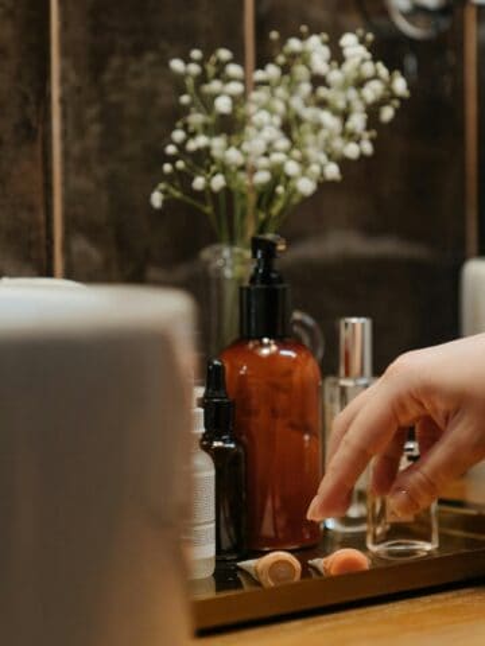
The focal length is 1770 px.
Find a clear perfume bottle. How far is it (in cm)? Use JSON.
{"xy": [342, 397], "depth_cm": 107.2}
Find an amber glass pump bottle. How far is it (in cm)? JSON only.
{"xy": [275, 408], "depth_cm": 97.6}
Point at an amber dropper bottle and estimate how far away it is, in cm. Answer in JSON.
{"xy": [225, 464], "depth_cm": 95.1}
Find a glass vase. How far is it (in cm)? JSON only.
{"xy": [222, 292], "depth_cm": 114.7}
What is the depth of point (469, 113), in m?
1.486
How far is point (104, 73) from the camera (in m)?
1.186
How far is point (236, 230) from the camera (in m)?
1.205
